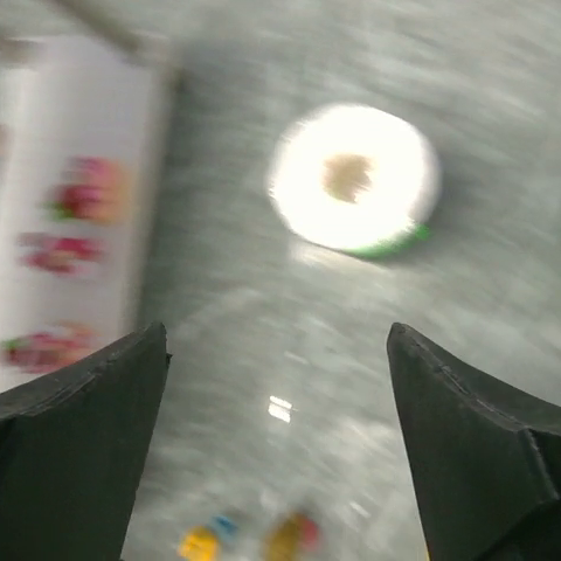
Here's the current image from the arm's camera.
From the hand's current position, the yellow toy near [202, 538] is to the left.
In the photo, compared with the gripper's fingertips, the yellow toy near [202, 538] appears lower.
